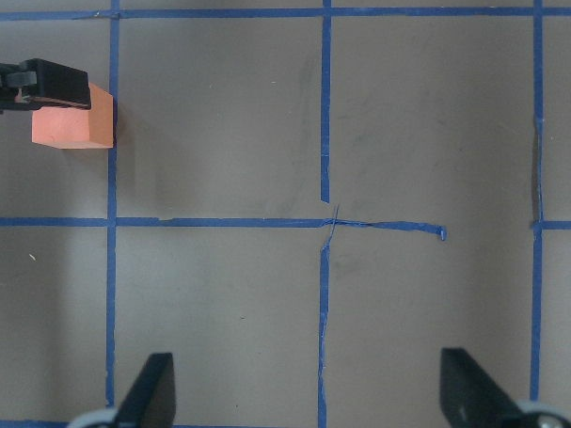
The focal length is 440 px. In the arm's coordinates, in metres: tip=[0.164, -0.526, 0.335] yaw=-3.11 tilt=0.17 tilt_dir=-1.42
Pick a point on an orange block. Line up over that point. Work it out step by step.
Orange block: at (57, 127)
Going straight down, the gripper lands at: (292, 273)
Gap right in the picture: about -0.230 m
Gap up in the picture: about 0.155 m
Picture right, in the arm's axes = (cos(yaw), sin(yaw)) = (cos(-3.11), sin(-3.11)) = (-1.000, -0.032)
Picture up, in the arm's axes = (-sin(yaw), cos(yaw)) = (0.032, -1.000)
Move = gap right * picture right + gap up * picture up = -0.230 * (-1.000, -0.032) + 0.155 * (0.032, -1.000) = (0.235, -0.148) m
Goal = tip + move = (0.164, -0.526) + (0.235, -0.148) = (0.399, -0.674) m
Distance to move = sqrt(0.235^2 + (-0.148)^2) = 0.278 m
Lined up already (within 0.02 m)? 0.278 >= 0.02, so no
